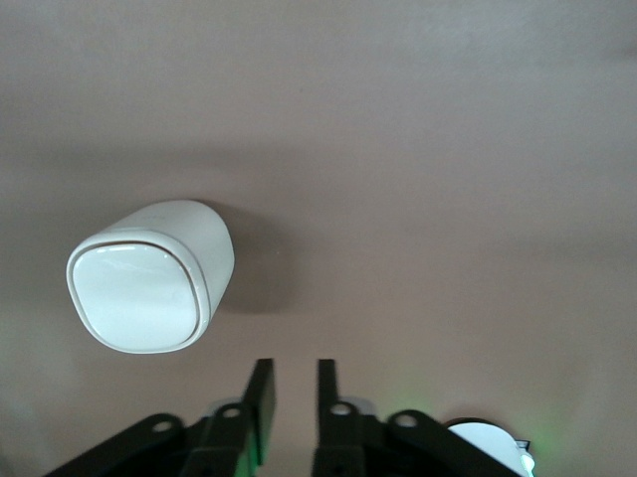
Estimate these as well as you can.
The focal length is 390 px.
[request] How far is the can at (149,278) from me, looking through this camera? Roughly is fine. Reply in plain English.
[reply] The depth is 349 millimetres.
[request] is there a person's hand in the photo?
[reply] no, there's no hand in view.
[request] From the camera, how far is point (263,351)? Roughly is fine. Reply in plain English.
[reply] 541 millimetres.
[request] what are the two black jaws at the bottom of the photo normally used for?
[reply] gripping and picking things up
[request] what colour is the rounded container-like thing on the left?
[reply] it's white.
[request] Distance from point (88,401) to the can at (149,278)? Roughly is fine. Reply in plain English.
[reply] Best guess: 392 millimetres.
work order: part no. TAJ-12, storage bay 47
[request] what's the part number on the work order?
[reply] the part number is TAJ-12.
